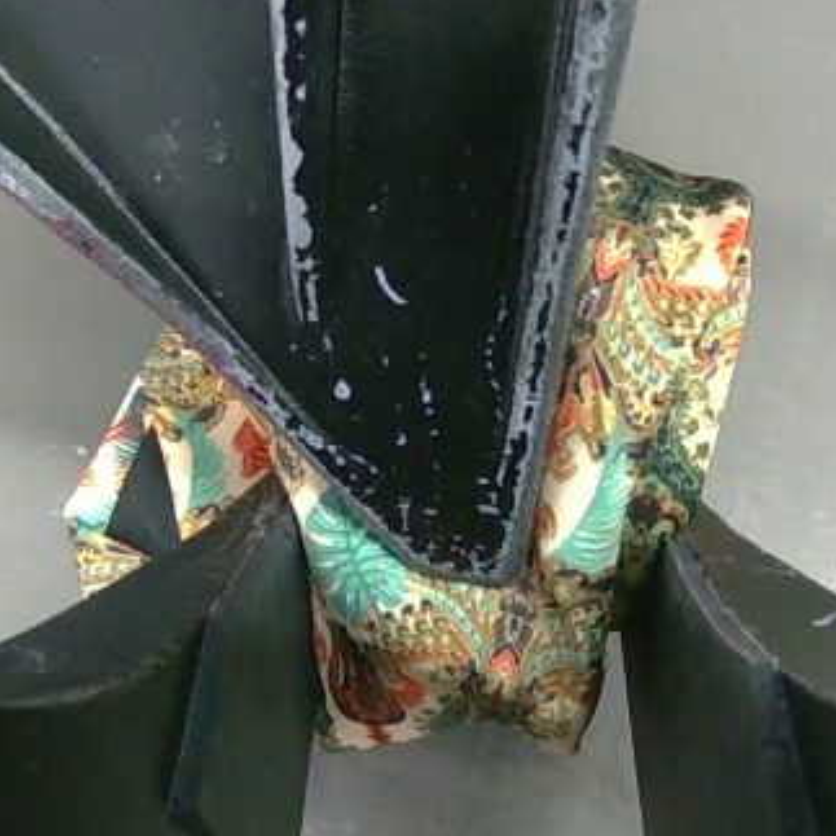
Q: How far does the fabric at (425, 653) sit from the gripper fingertips?
A: 0.04 m.
